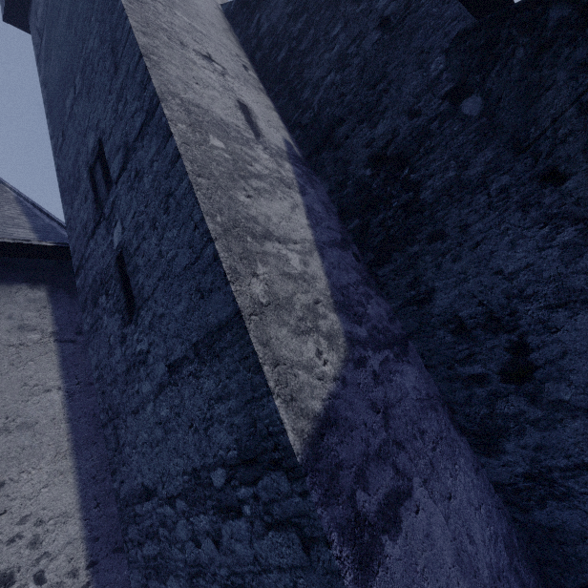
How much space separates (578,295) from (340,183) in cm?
299

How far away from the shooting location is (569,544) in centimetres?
288

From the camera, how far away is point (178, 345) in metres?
2.74

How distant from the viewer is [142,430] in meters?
3.26

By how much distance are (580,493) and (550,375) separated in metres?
1.07

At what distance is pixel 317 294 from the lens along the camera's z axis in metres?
2.94

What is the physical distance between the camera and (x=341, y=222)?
14.3ft

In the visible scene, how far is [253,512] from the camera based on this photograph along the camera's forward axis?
2094 mm

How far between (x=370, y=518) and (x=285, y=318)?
1446 millimetres

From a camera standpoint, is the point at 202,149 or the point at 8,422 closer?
the point at 202,149

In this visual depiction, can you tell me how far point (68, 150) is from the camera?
5.01m

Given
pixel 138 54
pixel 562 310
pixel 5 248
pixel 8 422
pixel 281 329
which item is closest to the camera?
pixel 281 329

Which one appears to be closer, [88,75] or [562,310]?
[562,310]

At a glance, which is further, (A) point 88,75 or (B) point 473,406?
(A) point 88,75

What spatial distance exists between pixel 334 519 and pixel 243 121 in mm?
4262

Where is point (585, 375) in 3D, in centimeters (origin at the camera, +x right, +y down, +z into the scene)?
(262, 73, 278)

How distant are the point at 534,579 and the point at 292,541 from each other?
267 centimetres

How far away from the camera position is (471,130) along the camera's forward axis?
333cm

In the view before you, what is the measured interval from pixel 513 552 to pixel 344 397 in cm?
231

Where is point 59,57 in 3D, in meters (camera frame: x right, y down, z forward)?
(-4.10, -4.13, 5.29)

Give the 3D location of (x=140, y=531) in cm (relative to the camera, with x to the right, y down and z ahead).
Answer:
(-168, 260, 333)

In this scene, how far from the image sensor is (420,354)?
3.74m

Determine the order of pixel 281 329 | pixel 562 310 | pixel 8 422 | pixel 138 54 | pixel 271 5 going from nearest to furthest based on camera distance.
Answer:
pixel 281 329 < pixel 562 310 < pixel 138 54 < pixel 8 422 < pixel 271 5
